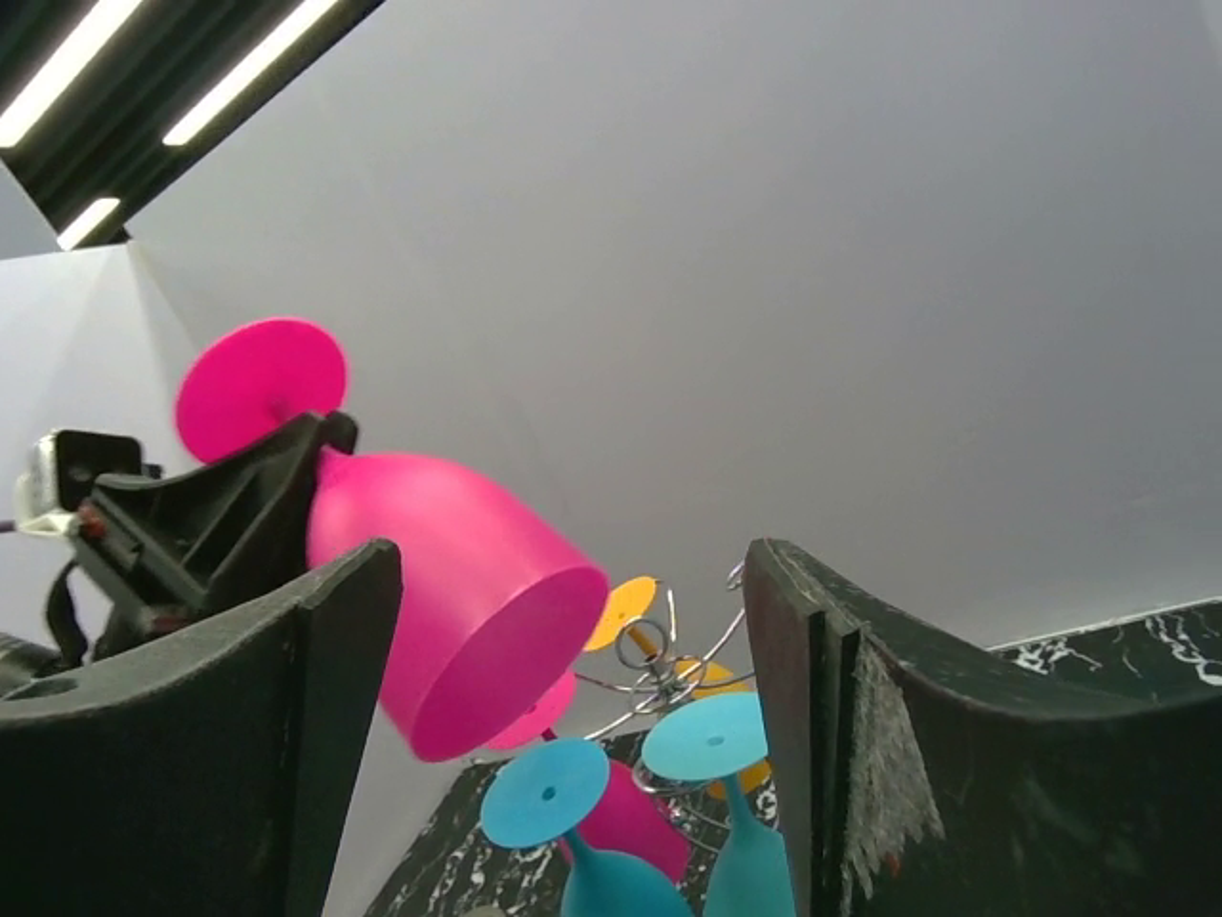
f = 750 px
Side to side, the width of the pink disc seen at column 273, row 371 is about 1.6 in.
